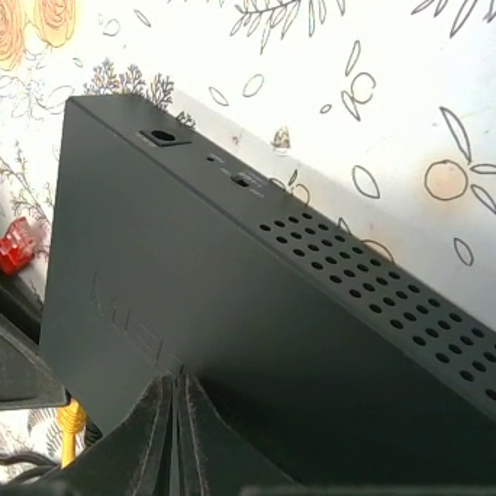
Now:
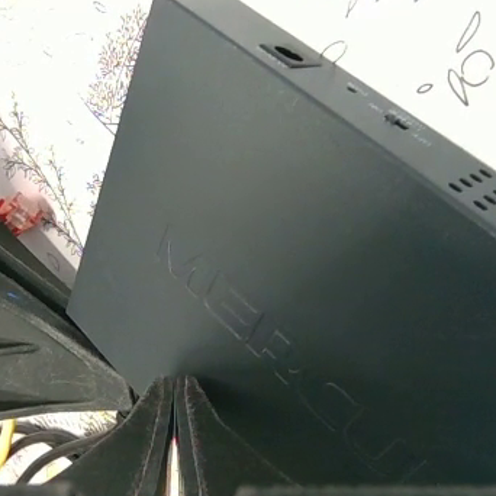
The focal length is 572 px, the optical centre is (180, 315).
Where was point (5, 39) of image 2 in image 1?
[8, 96]
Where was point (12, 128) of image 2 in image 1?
[17, 172]
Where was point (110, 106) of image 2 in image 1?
hidden
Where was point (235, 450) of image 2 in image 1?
on the gripper
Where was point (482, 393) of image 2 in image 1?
[368, 370]
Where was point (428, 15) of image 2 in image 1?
[321, 46]
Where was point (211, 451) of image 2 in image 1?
on the gripper
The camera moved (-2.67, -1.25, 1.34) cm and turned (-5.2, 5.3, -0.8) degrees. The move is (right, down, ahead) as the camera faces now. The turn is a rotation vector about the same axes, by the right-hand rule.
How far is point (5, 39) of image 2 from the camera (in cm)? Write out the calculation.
In image 1: (8, 96)
Lens distortion: small
With the camera's turn undone = (8, 96) rotated by (5.2, -5.3, 0.8) degrees = (-56, 22)
Shift in x = -56 − 5 = -61 px
Pixels from centre = -56 − 180 = -236 px
Depth = (focal length × move right − pixels from centre × move ahead) ÷ shift = (572 × (-2.67) − (-236) × 1.34) ÷ (-61) = (-1527.24 − (-316.24)) ÷ (-61) = -1211 ÷ (-61) = 19.9 cm
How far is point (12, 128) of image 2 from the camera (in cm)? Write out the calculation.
In image 1: (17, 172)
Lens distortion: small
With the camera's turn undone = (17, 172) rotated by (5.2, -5.3, 0.8) degrees = (-45, 107)
Shift in x = -45 − 12 = -57 px
Pixels from centre = -45 − 180 = -225 px
Depth = (focal length × move right − pixels from centre × move ahead) ÷ shift = (572 × (-2.67) − (-225) × 1.34) ÷ (-57) = (-1527.24 − (-301.5)) ÷ (-57) = -1225.74 ÷ (-57) = 21.5 cm
